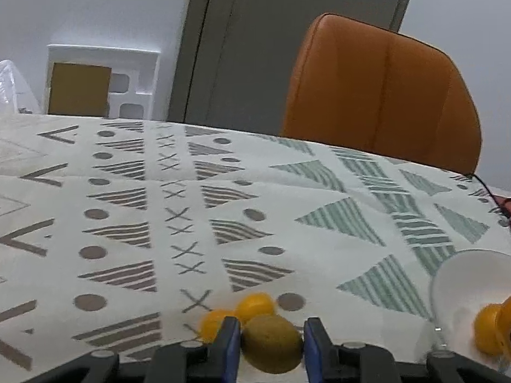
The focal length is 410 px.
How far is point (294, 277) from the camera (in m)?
0.279
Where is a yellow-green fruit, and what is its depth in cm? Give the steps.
Location: (270, 340)
Endpoints: (271, 314), (271, 373)
Span in the image = 373 - 314 = 59 px
Physical span ≈ 2.1 cm
Distance = focal length * physical span / span in the image = 410 * 2.1 / 59 = 14.6 cm
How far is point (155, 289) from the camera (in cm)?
23.5
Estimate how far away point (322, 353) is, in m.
0.110
